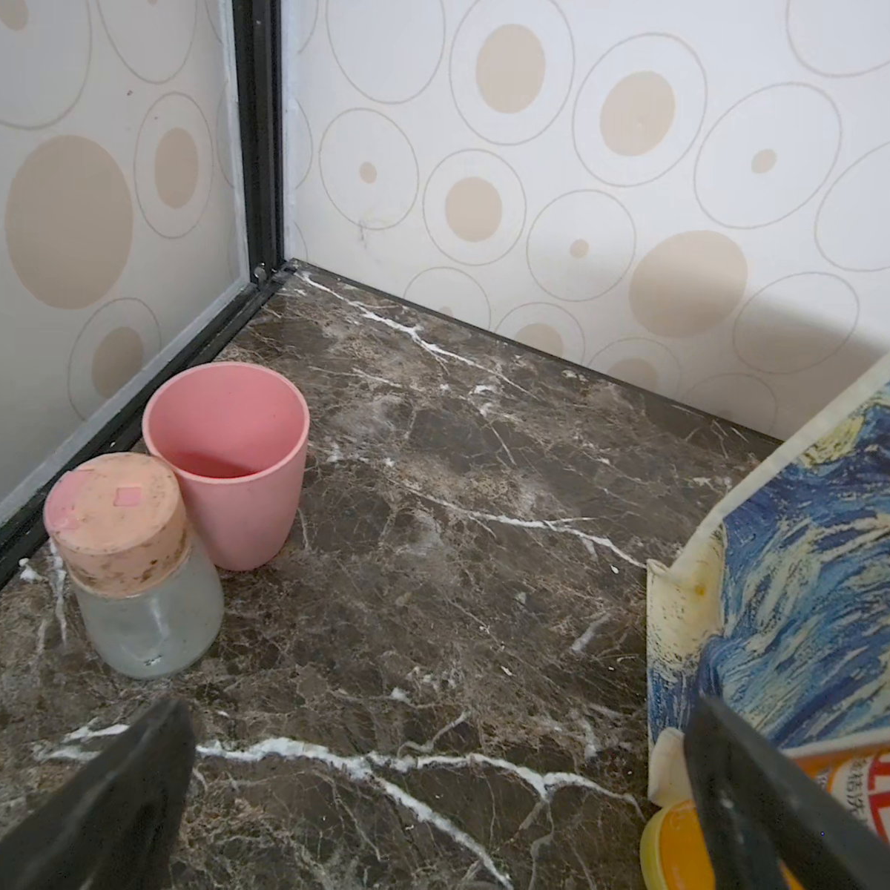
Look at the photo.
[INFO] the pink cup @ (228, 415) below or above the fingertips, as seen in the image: Above
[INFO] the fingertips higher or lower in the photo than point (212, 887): Higher
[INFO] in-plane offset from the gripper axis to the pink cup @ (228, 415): Left by 12.0 centimeters and down by 2.8 centimeters
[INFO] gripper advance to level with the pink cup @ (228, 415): 20.1 centimeters
